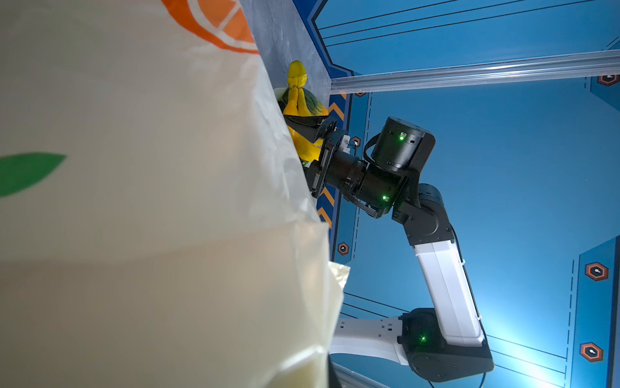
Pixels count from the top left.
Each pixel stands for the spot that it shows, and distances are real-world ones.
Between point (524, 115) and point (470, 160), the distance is 181 millimeters.
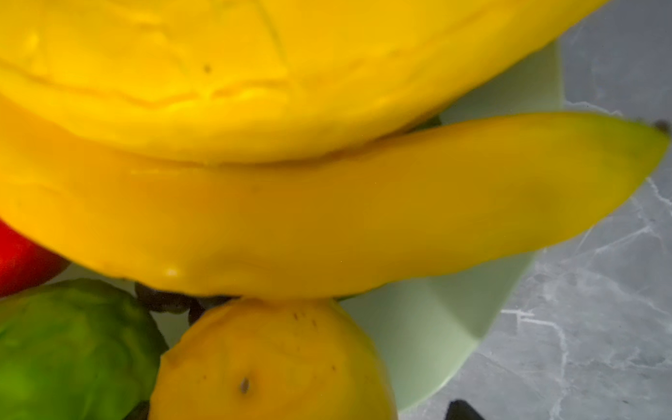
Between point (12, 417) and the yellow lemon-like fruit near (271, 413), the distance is 65 millimeters.
